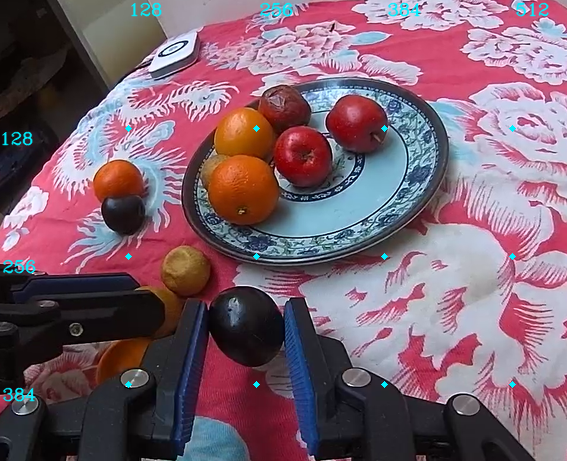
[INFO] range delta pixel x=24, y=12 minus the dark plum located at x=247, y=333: 2112 millimetres
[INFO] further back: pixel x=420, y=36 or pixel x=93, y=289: Pixel x=420, y=36
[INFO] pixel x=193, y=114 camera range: 294 millimetres
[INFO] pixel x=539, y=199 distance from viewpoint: 147 millimetres
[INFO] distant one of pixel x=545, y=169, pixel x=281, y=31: Pixel x=281, y=31
